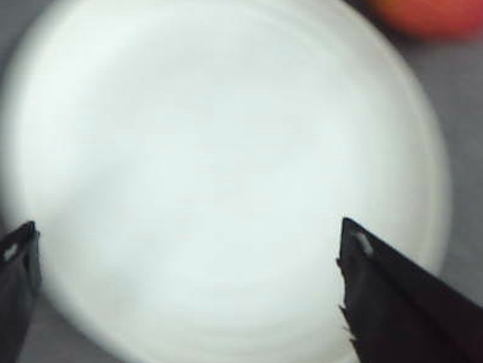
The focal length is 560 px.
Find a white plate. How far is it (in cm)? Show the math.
Position in the image: (203, 110)
Opposite edges: (81, 328), (351, 10)
Size in the image = √((351 - 81)² + (328 - 10)²) = 417 px
Physical size ≈ 20.8 cm
Distance = focal length · physical size / size in the image = 560 · 20.8 / 417 = 27.9 cm
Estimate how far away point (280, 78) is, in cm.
30.1
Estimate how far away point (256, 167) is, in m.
0.283
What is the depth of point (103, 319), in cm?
23.3
